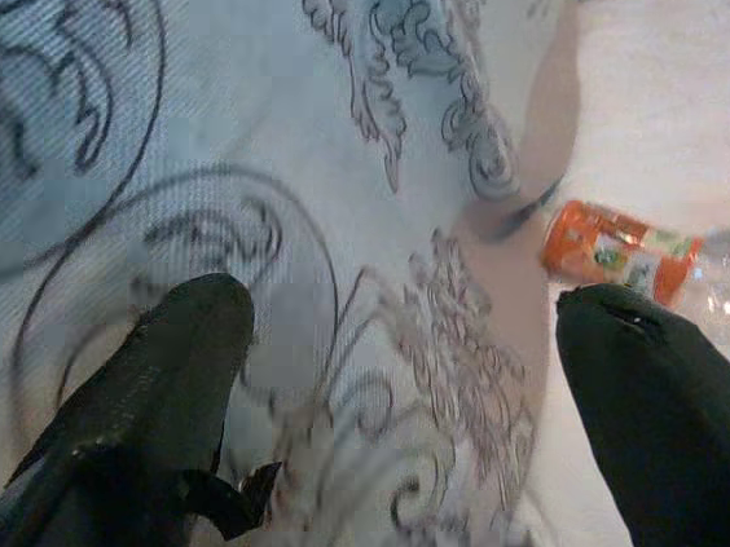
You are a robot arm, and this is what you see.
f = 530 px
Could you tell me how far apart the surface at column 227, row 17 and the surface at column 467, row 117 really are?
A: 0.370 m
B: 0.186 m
B
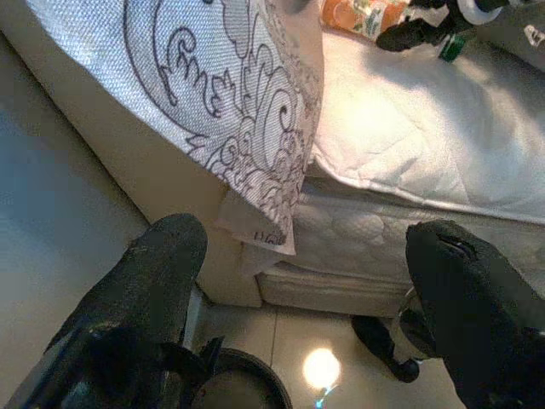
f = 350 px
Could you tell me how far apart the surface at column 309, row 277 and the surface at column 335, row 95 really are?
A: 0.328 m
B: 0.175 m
A
